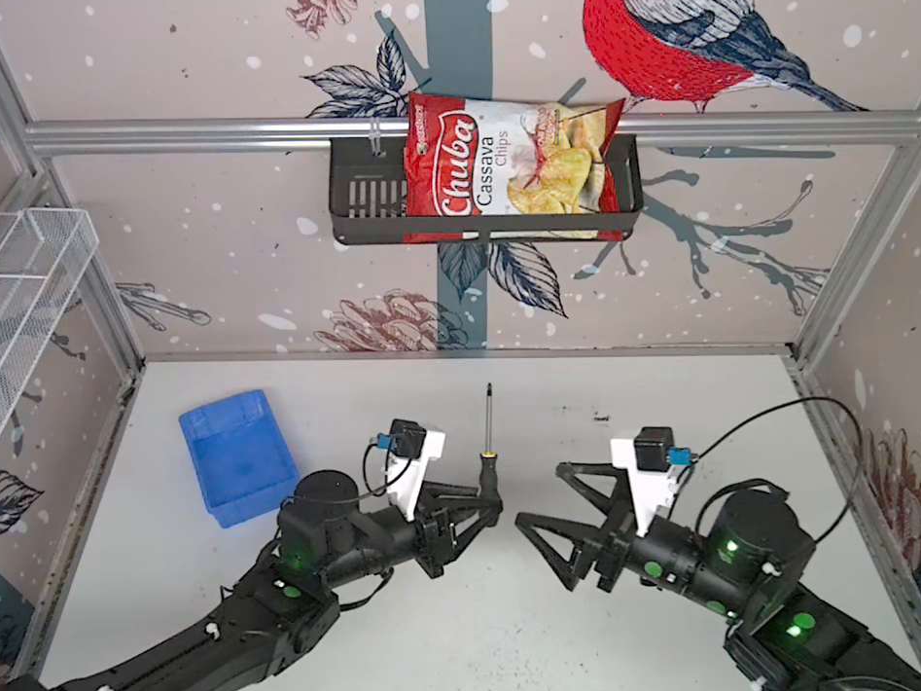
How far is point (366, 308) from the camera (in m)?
1.213
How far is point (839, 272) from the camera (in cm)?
113.3
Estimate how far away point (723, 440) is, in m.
0.585
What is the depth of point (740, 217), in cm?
107.8
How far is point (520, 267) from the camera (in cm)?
116.1
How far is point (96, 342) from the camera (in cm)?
118.7
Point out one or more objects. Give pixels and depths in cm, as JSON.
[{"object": "red cassava chips bag", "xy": [463, 156], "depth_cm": 88.8}]
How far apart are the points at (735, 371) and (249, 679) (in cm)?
97.2
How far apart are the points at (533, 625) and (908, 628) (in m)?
0.499
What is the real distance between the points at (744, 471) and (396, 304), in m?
0.618
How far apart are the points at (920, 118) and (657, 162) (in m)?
0.332
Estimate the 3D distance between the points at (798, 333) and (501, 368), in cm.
52.6
